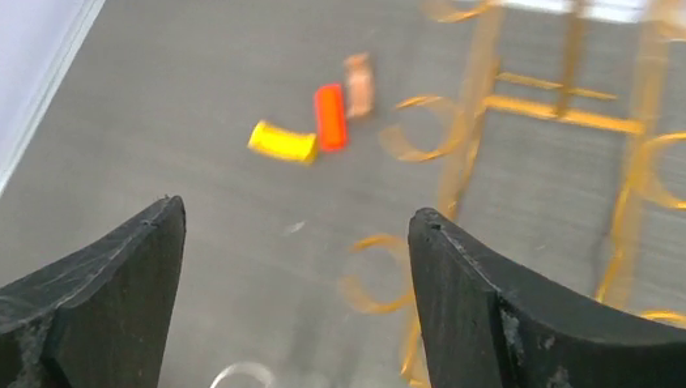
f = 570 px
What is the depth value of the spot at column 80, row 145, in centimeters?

About 74.5 cm

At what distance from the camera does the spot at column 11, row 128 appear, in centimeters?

About 82.9 cm

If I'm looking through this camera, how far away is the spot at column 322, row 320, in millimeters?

About 603 mm

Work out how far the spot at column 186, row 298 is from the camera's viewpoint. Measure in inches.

About 25.4 in

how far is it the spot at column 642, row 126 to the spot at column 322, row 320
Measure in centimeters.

About 38.3 cm

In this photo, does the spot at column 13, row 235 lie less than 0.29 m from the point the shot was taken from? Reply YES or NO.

NO

